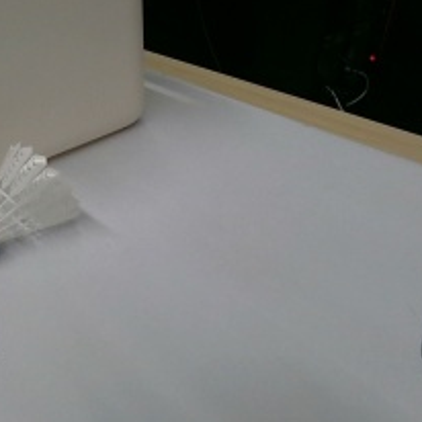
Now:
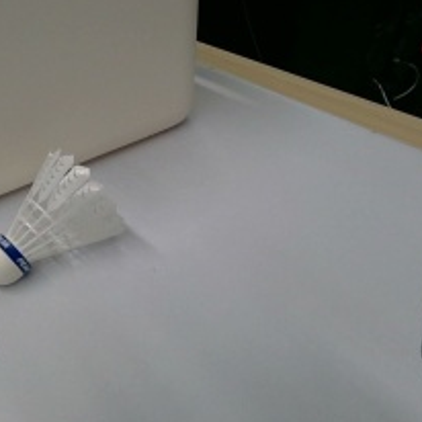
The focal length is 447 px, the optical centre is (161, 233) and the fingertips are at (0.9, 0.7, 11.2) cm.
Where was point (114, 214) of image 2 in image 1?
[71, 198]
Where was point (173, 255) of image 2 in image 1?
[132, 239]
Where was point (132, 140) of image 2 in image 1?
[89, 139]
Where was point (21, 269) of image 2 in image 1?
out of view
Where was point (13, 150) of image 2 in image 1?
out of view
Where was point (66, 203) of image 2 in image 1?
[27, 188]
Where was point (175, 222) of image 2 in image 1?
[129, 207]
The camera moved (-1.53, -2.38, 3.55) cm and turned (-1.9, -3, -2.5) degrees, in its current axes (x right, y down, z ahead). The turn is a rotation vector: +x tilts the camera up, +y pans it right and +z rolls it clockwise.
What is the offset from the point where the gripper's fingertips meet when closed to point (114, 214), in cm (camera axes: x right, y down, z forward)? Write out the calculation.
In image 1: (71, 198)
Lens distortion: small
Without the rotation = (71, 198) rotated by (1.9, 3, 2.5) degrees = (97, 180)
Disparity in y = 180 - 214 = -34 px
Pixels from centre = 180 - 233 = -53 px
Depth = (focal length * move down - pixels from centre * move ahead) / disparity = (447 * (-2.38) - (-53) * 3.55) / (-34) = (-1063.86 - (-188.15)) / (-34) = -875.71 / (-34) = 25.8 cm
Right of the camera = (x - centre x) * depth / focal length = (114 - 161) * 25.8 / 447 = -2.7 cm
Down from the camera = (y - centre y) * depth / focal length = (214 - 233) * 25.8 / 447 = -1.1 cm
From the fingertips = (right, down, depth) - fingertips = (-2.7, -1.1, 25.8) - (0.9, 0.7, 11.2) = (-3.6, -1.8, 14.6) cm
Between the fingers? no
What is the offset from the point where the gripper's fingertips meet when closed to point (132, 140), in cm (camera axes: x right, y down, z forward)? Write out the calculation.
In image 1: (89, 139)
Lens distortion: small
Without the rotation = (89, 139) rotated by (1.9, 3, 2.5) degrees = (117, 122)
Disparity in y = 122 - 140 = -18 px
Pixels from centre = 122 - 233 = -111 px
Depth = (focal length * move down - pixels from centre * move ahead) / disparity = (447 * (-2.38) - (-111) * 3.55) / (-18) = (-1063.86 - (-394.05)) / (-18) = -669.81 / (-18) = 37.2 cm
Right of the camera = (x - centre x) * depth / focal length = (132 - 161) * 37.2 / 447 = -2.4 cm
Down from the camera = (y - centre y) * depth / focal length = (140 - 233) * 37.2 / 447 = -7.7 cm
From the fingertips = (right, down, depth) - fingertips = (-2.4, -7.7, 37.2) - (0.9, 0.7, 11.2) = (-3.3, -8.4, 26.0) cm
Between the fingers? no
